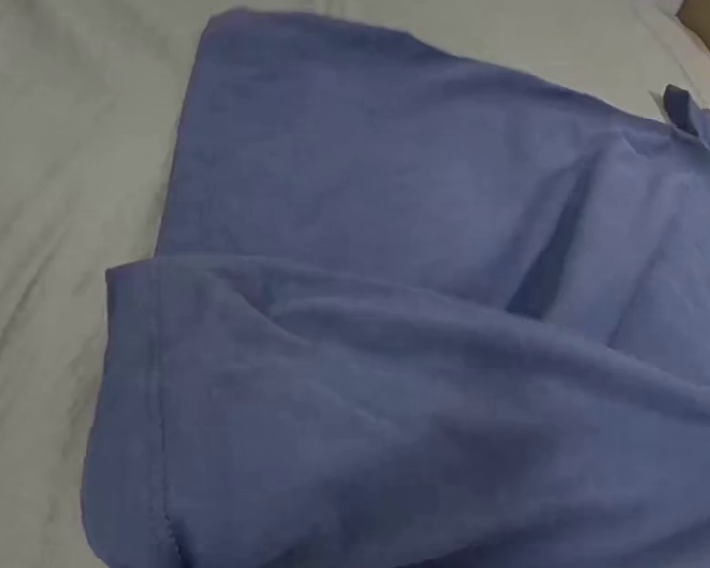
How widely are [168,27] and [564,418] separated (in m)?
0.331

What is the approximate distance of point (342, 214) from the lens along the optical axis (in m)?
0.248

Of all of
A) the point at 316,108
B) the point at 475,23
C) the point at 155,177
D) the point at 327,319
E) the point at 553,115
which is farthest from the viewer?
the point at 475,23

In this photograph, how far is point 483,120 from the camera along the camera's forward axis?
0.332 meters

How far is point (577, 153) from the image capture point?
0.342 metres

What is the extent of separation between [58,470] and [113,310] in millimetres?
67

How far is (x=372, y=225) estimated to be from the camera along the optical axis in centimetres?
24.8

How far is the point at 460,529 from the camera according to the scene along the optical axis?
16.2cm

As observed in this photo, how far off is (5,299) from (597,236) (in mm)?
301

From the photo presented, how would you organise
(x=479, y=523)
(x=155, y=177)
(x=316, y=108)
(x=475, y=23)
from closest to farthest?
1. (x=479, y=523)
2. (x=155, y=177)
3. (x=316, y=108)
4. (x=475, y=23)

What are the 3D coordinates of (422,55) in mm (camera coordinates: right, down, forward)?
(57, -162, 360)

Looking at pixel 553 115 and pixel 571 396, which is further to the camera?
pixel 553 115

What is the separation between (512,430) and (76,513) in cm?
15.9

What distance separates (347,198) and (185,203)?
7.8 centimetres

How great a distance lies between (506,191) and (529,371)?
119mm

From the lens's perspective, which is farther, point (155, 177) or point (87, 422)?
point (155, 177)

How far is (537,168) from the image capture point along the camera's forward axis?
31.6 centimetres

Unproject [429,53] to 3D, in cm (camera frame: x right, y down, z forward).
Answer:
(6.2, -16.5, 36.5)

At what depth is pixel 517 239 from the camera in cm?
27.0

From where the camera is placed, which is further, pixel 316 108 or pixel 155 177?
pixel 316 108

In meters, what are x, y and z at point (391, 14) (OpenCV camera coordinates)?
(0.045, -0.225, 0.416)

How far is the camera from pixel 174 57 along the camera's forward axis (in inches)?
11.83

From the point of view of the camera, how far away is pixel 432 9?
1.470 ft
